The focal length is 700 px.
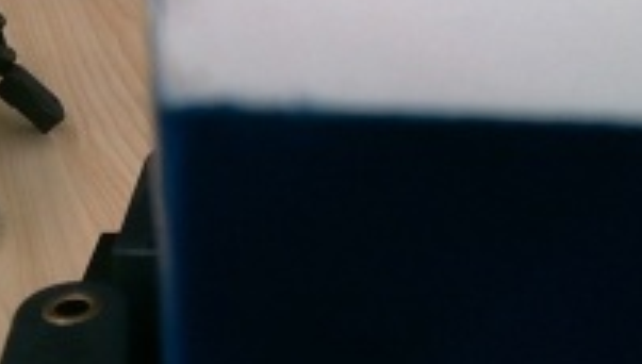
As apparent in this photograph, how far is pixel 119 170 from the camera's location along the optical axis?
15.08 inches

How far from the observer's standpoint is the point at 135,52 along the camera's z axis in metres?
0.464

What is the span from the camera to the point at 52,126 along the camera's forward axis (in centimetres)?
39.6

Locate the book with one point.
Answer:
[535,237]

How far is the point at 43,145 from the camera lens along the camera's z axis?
389 millimetres

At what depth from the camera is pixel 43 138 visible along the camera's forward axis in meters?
0.393
